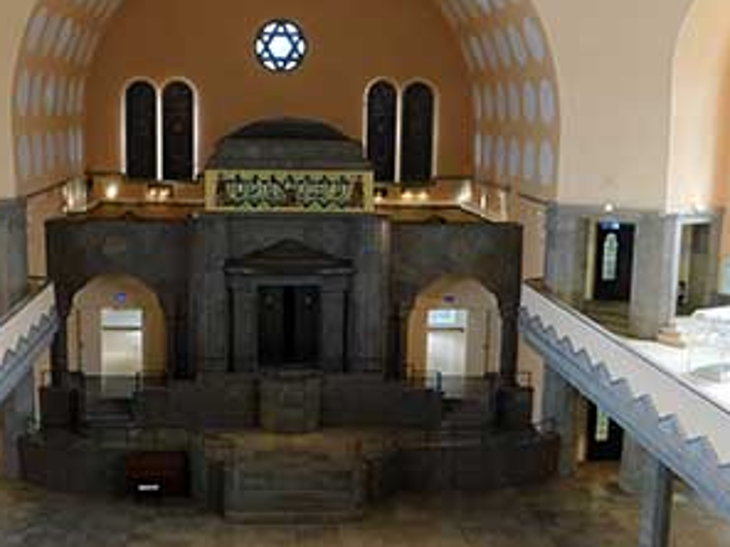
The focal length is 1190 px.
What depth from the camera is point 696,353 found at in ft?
70.6

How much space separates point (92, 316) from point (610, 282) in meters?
12.7

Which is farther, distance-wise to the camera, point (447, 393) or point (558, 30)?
point (447, 393)

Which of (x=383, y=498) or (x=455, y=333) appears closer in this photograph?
(x=383, y=498)

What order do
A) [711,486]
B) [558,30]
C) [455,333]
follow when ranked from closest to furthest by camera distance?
[711,486] → [558,30] → [455,333]

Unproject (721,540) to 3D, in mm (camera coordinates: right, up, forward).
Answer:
(6234, -4692, 21070)

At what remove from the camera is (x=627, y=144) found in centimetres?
2277

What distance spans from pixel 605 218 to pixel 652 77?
2.73 m

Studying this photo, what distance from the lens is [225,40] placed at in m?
31.1

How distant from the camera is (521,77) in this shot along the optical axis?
2596 centimetres

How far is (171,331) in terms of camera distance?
26635mm

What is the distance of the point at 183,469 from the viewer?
76.3 ft

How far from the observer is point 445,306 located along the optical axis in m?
29.7

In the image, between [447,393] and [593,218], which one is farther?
[447,393]

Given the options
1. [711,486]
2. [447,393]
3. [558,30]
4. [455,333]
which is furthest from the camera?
[455,333]

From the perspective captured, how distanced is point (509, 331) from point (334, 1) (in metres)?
10.3

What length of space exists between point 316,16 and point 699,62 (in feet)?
38.2

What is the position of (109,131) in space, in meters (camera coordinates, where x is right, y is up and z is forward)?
(-6.70, 3.72, 31.21)

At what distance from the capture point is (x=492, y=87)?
2930 centimetres

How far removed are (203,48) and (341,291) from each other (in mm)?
8916

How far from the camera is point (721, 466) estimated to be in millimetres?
15350

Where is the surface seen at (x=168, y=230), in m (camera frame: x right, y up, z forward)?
(-4.32, 0.95, 26.16)

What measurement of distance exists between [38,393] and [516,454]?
10.2m
